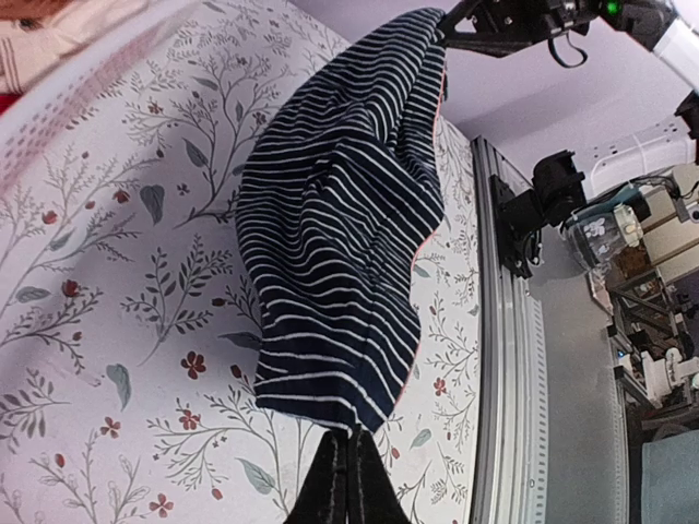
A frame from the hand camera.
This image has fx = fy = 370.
Which is at less depth: the spot at pixel <145, 336> or the spot at pixel <557, 75>?
Answer: spot at pixel <145, 336>
which is nearer, the spot at pixel <210, 87> or the spot at pixel <36, 106>
Answer: spot at pixel <36, 106>
What's the distance to the spot at pixel <495, 115> from the camera position, in cm?
Answer: 65.0
I'm checking: the spot at pixel <355, 449> further than 4 centimeters from the camera? (Y/N)
Answer: Y.
From this vantage point, how far off is the spot at pixel <109, 336>, in cm?
Answer: 19.2
